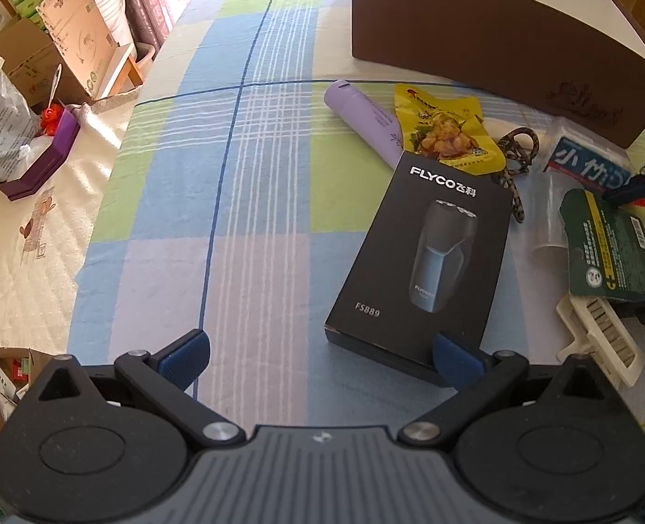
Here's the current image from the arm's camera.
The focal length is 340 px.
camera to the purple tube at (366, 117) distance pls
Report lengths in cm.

~25.6 cm

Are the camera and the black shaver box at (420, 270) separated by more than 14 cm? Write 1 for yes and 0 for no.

1

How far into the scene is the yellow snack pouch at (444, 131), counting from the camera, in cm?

~24.3 cm

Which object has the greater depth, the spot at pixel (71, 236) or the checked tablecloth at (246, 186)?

The spot at pixel (71, 236)

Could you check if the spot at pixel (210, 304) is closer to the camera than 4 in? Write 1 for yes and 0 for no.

0

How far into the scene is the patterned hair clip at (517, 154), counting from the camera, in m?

~0.246 m

